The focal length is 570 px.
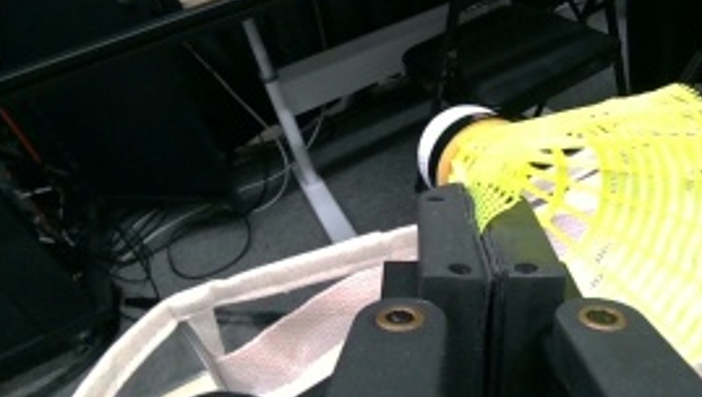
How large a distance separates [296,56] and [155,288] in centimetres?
78.2

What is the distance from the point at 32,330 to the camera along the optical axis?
148.4cm

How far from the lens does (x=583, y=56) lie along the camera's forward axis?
119.3cm

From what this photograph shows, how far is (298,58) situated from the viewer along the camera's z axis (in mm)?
1742

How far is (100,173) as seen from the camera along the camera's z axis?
6.064 feet

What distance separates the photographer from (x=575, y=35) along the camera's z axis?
1.258m

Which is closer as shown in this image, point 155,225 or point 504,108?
point 504,108

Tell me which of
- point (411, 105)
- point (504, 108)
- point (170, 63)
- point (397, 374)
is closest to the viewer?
point (397, 374)

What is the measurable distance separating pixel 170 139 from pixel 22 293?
52.8cm

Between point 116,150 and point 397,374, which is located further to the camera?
point 116,150

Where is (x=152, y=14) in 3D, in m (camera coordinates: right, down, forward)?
(-0.461, -0.434, 1.448)

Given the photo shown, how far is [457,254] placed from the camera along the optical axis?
0.291ft

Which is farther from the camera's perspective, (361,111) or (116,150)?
(361,111)

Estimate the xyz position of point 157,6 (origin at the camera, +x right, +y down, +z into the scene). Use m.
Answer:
(-0.468, -0.472, 1.510)

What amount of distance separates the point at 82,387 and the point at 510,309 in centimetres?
15.1

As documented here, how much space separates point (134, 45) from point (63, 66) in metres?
0.108

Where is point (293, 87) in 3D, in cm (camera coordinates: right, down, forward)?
(-15.5, -31.3, 167.2)

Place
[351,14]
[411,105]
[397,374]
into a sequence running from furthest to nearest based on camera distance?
1. [411,105]
2. [351,14]
3. [397,374]

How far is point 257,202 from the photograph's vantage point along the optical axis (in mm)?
1885

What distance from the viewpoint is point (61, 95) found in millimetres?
1696

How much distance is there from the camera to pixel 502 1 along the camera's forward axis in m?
1.512

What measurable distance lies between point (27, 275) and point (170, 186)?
468 mm
